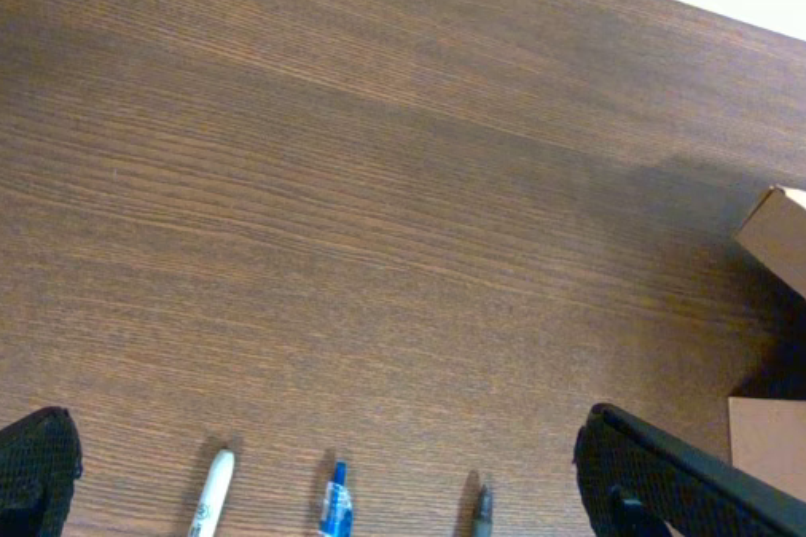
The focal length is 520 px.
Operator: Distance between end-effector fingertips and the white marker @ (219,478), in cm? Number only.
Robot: 17.8
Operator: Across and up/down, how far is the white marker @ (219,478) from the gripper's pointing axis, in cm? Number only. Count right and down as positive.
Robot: -5.6, 13.4
